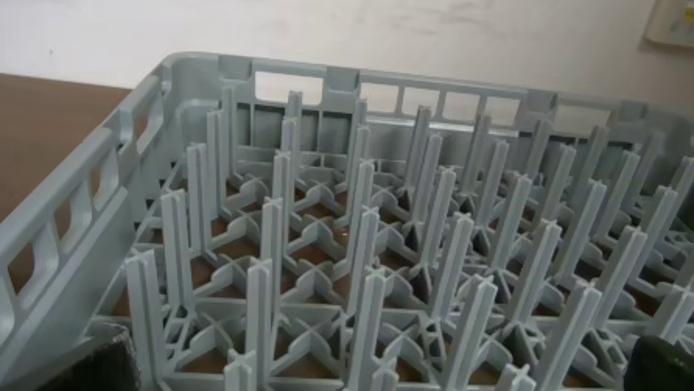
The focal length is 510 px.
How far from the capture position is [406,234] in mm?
401

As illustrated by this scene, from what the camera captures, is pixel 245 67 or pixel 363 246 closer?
pixel 363 246

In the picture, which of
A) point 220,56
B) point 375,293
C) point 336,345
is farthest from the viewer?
point 220,56

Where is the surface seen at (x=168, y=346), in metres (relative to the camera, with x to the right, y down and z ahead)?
(-0.097, 0.082, 0.286)

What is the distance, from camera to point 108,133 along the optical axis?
1.015ft

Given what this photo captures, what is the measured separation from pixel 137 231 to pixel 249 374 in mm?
204

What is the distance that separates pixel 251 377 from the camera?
0.191 m

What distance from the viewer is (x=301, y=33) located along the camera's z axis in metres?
0.577

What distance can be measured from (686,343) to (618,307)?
1.81 inches

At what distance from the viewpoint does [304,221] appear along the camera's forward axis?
1.281 feet

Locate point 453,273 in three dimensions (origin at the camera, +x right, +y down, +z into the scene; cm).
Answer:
(6.7, 4.8, 31.3)

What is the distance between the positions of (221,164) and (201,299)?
5.99 inches

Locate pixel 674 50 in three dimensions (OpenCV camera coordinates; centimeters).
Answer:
(39.3, -17.3, 57.2)

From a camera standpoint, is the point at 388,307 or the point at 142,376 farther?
the point at 388,307

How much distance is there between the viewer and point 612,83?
596 millimetres

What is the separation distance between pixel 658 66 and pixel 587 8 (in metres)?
0.123

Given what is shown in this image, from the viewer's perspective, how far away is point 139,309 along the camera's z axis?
24.5cm

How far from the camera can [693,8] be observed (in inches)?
21.47

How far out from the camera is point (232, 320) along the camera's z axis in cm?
30.3

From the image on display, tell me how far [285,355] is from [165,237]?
0.094 meters

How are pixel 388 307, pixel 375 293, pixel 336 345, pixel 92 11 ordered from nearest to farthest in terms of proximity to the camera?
pixel 375 293 < pixel 336 345 < pixel 388 307 < pixel 92 11

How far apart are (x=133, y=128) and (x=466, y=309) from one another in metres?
0.246

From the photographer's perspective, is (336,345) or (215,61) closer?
(336,345)
